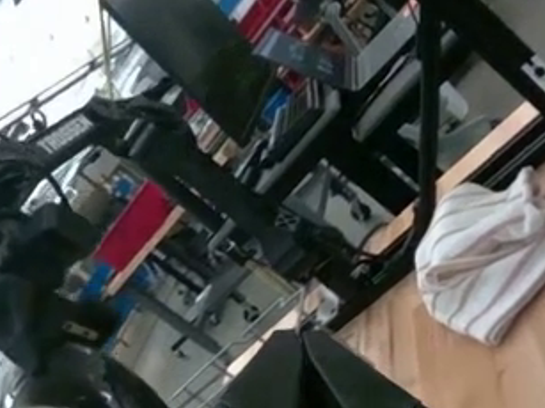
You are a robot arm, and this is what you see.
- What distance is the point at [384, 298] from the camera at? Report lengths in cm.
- 81.0 centimetres from the camera.
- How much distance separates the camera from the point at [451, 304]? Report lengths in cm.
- About 61.7 centimetres from the camera.
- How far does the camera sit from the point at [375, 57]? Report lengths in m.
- Maybe 1.480 metres.
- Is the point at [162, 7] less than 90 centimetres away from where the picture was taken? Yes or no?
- No.
